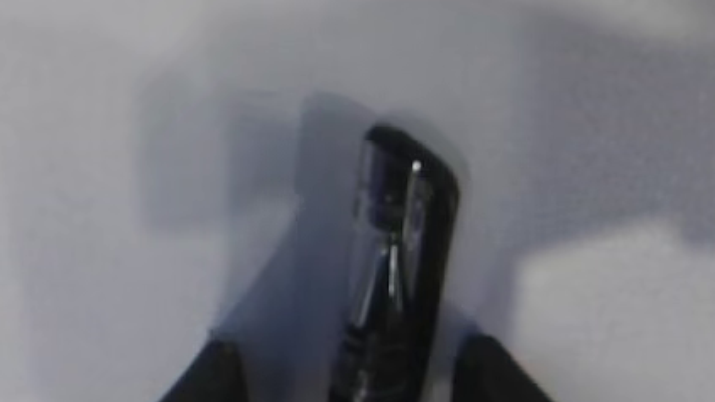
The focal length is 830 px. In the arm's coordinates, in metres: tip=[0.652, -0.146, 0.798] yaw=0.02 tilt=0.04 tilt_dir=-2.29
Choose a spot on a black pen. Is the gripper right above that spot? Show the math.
Black pen: at (391, 274)
Going straight down, the gripper lands at: (343, 365)
Gap right in the picture ≈ 0.006 m
Gap up in the picture ≈ 0.020 m
Picture right, in the arm's axes = (cos(yaw), sin(yaw)) = (cos(0.02), sin(0.02)) = (1.000, 0.020)
Picture up, in the arm's axes = (-sin(yaw), cos(yaw)) = (-0.020, 1.000)
Move = gap right × picture right + gap up × picture up = 0.006 × (1.000, 0.020) + 0.020 × (-0.020, 1.000) = (0.006, 0.020) m
Target = tip + move = (0.652, -0.146) + (0.006, 0.020) = (0.658, -0.126) m
Distance to move = √(0.006² + 0.020²) = 0.021 m
Lined up (within 0.02 m)? 0.021 ≥ 0.02, so no
